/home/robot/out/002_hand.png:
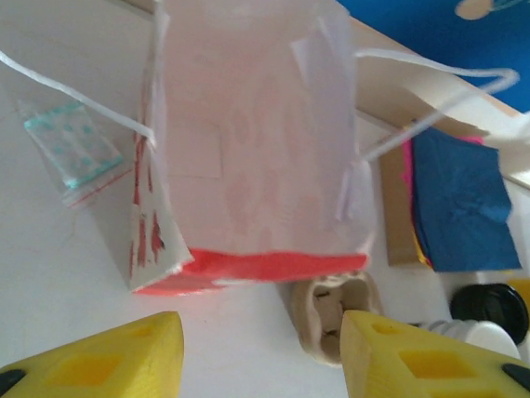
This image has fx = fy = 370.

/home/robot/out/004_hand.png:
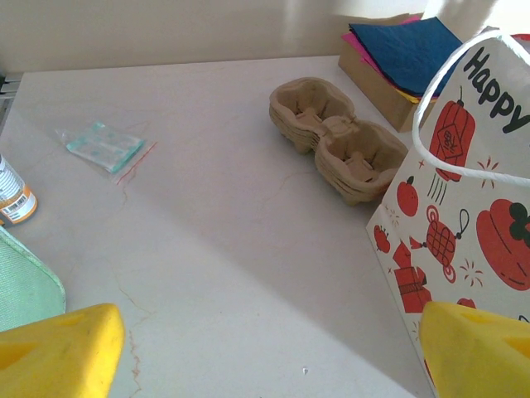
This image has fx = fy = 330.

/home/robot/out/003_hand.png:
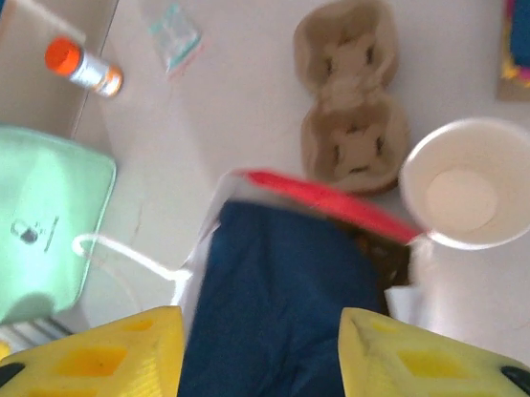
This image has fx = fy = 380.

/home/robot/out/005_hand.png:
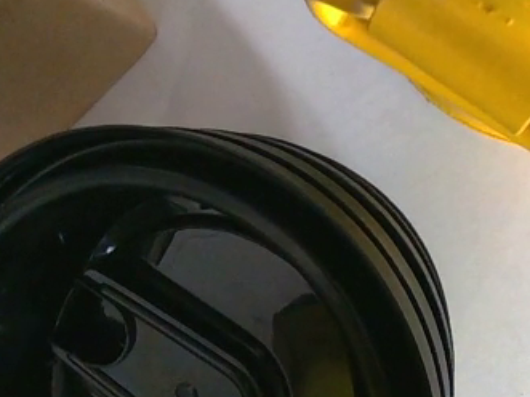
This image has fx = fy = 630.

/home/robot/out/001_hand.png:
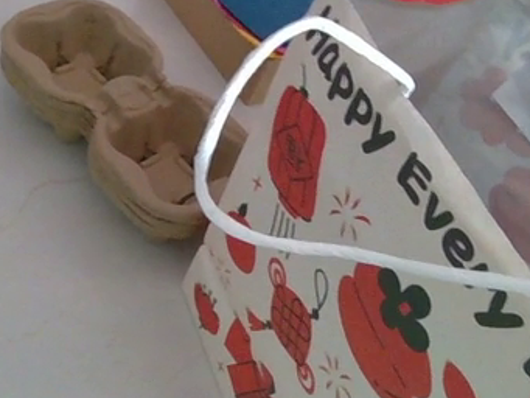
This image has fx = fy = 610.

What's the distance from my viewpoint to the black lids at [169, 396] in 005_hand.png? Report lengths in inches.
Roughly 4.3 in.
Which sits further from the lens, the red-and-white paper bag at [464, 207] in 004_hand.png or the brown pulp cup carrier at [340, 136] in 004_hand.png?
The brown pulp cup carrier.
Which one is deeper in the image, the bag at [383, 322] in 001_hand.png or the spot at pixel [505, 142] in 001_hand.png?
The spot at pixel [505, 142] in 001_hand.png.
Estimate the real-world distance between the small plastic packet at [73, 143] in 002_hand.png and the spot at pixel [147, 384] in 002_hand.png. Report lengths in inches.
Roughly 15.5 in.
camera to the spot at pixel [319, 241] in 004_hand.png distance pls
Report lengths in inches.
Roughly 16.0 in.
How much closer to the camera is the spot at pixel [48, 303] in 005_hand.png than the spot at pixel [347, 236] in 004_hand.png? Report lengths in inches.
11.8 in.
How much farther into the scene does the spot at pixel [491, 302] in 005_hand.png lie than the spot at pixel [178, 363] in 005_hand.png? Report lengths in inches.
Roughly 1.7 in.
